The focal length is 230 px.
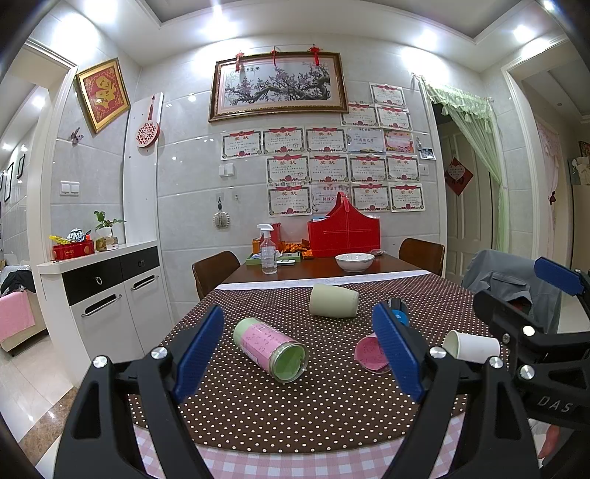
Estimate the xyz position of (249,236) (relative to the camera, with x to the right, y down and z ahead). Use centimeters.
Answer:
(-30.7, -6.5, 147.3)

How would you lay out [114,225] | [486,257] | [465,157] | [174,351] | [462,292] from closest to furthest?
1. [174,351]
2. [462,292]
3. [486,257]
4. [114,225]
5. [465,157]

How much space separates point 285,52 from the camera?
1265 mm

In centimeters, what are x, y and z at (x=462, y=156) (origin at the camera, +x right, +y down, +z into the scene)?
(181.7, -99.2, 184.9)

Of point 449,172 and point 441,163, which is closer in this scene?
point 441,163

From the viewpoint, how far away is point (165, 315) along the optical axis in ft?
4.650

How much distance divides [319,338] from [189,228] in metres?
1.329

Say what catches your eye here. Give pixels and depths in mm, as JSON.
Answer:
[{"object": "brown dotted cloth", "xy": [331, 412], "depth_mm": 233}, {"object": "white cabinet", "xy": [107, 294], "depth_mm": 870}, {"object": "spray bottle", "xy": [267, 251], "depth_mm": 997}, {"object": "pale green cup", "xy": [333, 300], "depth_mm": 498}, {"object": "red box", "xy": [345, 229], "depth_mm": 1271}, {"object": "white paper cup", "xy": [472, 345], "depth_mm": 232}]

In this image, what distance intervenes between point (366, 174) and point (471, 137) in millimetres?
1143

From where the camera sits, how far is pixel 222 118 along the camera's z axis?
1350mm

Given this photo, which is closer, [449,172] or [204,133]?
[204,133]

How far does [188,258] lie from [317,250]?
901 millimetres

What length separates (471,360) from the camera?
0.225m

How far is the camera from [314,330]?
1.535ft

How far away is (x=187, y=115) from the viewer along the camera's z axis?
1348 millimetres

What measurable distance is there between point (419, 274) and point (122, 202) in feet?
6.578

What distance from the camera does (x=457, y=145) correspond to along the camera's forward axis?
1.869 m

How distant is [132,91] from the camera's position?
4.080 feet
